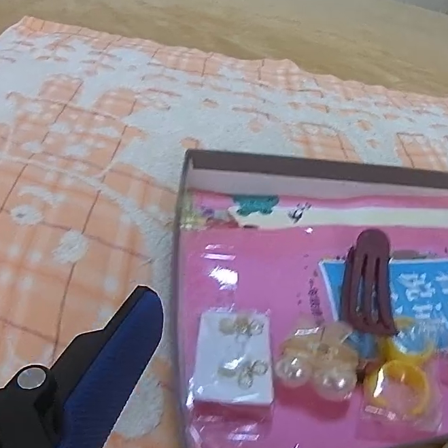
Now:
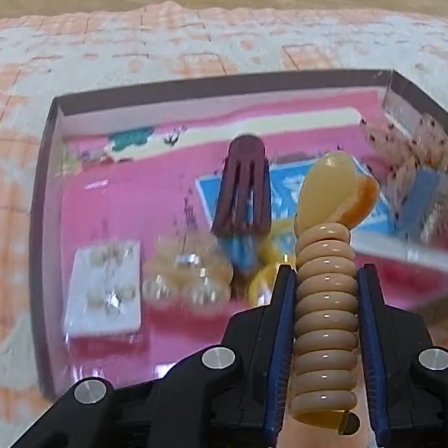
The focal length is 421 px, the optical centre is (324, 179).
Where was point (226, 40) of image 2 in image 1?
[344, 116]
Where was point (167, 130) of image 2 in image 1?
[291, 204]
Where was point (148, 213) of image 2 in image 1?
[274, 288]
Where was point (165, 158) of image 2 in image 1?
[290, 232]
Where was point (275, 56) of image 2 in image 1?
[390, 142]
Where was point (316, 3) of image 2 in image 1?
[421, 87]
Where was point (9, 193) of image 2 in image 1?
[128, 234]
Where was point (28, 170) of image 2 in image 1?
[149, 216]
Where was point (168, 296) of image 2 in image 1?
[301, 377]
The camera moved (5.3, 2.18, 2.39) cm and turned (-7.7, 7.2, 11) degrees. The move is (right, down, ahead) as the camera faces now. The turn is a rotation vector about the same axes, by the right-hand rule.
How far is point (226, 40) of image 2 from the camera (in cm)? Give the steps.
In image 1: (344, 116)
Lens distortion: too large to triangulate
Depth ≈ 45.4 cm
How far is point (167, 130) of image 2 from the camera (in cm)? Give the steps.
In image 1: (291, 204)
Lens distortion: too large to triangulate
Depth ≈ 30.8 cm
